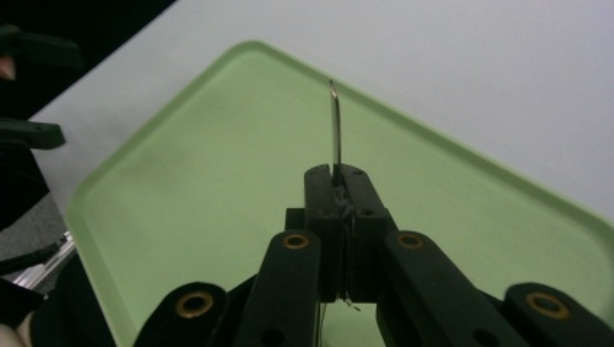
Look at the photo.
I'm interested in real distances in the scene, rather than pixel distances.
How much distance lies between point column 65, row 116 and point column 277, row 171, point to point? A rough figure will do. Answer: Looks like 33 cm.
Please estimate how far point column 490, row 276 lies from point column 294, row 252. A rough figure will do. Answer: Close to 17 cm.
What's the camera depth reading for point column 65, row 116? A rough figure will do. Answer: The camera is 41 cm from point column 65, row 116.
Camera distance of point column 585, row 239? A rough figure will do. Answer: Close to 18 cm.
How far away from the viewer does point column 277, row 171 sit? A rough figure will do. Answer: Point column 277, row 171 sits about 27 cm away.
